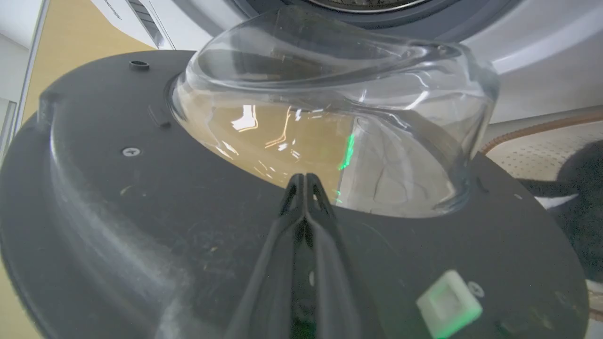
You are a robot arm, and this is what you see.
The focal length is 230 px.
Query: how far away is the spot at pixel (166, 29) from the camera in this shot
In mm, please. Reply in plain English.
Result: Looks like 373 mm.
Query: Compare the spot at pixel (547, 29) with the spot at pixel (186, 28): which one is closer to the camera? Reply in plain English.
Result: The spot at pixel (547, 29).
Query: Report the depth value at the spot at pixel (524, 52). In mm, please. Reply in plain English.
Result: Estimated at 276 mm.
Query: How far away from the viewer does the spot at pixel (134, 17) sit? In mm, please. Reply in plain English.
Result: Approximately 367 mm.
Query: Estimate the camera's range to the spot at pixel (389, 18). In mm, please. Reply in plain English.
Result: I'd estimate 359 mm.
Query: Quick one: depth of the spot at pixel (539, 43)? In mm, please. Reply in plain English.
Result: Depth: 260 mm.
